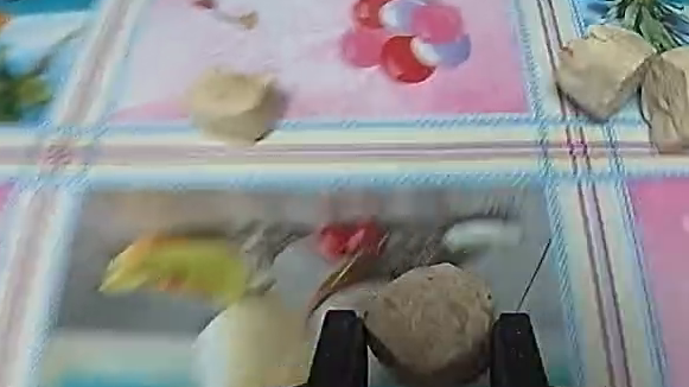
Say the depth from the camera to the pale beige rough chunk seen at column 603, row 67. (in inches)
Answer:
7.0 in
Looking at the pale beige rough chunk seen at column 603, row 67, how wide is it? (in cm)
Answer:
2.1 cm
